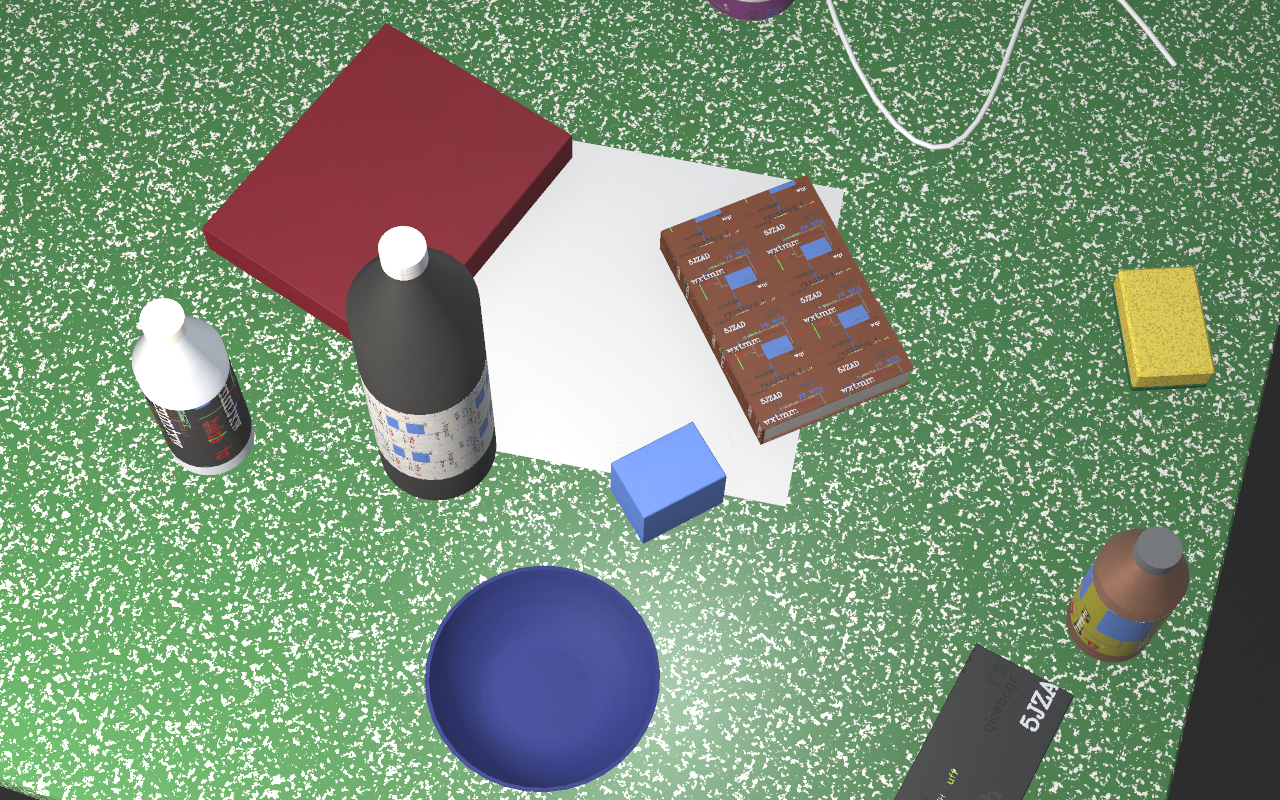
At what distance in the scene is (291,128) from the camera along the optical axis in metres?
1.652

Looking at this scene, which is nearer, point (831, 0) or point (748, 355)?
point (748, 355)

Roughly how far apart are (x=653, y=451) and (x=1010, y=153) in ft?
1.356

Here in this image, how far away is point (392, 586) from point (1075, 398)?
53.9 centimetres

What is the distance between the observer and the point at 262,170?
1.636 m

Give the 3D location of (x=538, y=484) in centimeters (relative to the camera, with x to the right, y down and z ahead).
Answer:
(-7.6, 6.3, 156.7)

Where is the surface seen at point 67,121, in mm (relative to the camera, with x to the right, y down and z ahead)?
(-464, -226, 1693)

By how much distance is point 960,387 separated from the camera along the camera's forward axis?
5.269ft

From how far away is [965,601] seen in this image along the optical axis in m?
1.533

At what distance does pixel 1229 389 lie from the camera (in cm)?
160.9

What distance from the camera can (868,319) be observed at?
1597 millimetres

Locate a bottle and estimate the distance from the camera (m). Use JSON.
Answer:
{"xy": [192, 389], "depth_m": 1.439}

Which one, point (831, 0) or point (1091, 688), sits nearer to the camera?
point (1091, 688)

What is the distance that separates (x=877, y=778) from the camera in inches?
58.16

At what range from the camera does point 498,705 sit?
1491 mm

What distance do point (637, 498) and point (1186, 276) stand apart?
470 mm

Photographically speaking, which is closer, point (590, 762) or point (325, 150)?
point (590, 762)

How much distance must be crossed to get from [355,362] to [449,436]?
0.178 meters
